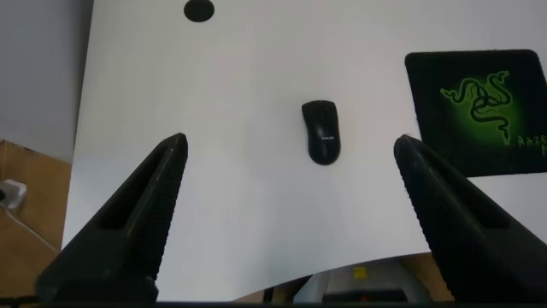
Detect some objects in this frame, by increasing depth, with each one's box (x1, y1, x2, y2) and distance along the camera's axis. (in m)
black computer mouse: [302, 100, 341, 165], 0.458 m
black green mouse pad: [405, 50, 547, 176], 0.511 m

